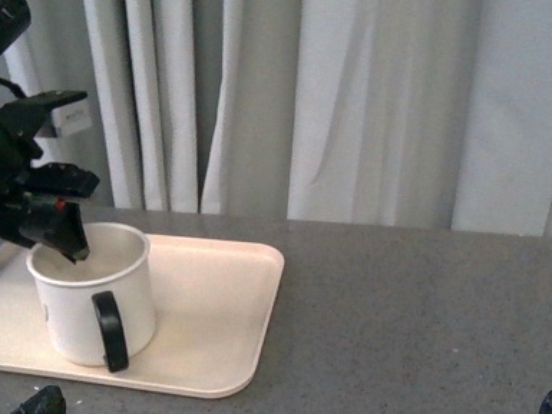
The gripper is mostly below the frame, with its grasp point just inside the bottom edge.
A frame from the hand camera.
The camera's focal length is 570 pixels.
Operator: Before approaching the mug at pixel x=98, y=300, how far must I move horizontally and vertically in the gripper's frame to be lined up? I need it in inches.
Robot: Shift 4.8 in to the left and 5.9 in down.
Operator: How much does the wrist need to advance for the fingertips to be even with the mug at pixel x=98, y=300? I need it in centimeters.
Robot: Roughly 27.1 cm ahead of the tips.
